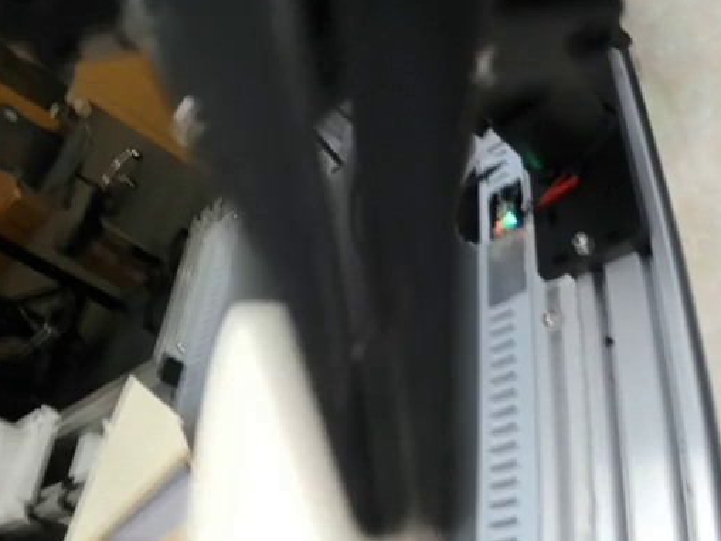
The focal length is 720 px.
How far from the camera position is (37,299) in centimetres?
349.2

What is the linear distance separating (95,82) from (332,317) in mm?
1550

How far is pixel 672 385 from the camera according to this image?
33.2cm

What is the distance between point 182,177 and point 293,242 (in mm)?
3959

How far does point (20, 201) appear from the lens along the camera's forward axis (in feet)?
16.941

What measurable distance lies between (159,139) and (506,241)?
48.58 inches

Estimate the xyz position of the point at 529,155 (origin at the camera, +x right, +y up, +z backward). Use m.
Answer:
(0.105, 0.072, -0.443)

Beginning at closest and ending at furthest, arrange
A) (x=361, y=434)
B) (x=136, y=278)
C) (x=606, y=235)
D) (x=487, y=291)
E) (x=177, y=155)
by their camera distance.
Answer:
(x=361, y=434), (x=606, y=235), (x=487, y=291), (x=177, y=155), (x=136, y=278)

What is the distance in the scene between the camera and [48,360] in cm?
338.8

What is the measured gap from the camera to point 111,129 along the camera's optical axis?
5.045 m

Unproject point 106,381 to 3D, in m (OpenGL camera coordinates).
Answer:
(-1.189, -0.521, -3.247)

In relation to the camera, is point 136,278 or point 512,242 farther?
point 136,278

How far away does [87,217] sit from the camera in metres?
3.049

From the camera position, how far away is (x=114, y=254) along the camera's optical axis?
133.15 inches

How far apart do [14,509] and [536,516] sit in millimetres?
714

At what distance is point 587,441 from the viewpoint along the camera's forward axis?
1.149 ft

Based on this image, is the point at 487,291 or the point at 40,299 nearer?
the point at 487,291

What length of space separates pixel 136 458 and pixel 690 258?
50.2 centimetres

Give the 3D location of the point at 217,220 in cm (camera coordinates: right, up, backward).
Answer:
(-17.6, 6.2, -87.9)

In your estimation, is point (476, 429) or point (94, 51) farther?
point (476, 429)

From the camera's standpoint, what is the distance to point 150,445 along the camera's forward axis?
24.66 inches

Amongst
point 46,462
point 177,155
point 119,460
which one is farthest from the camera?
point 177,155

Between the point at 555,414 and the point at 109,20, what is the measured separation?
318mm
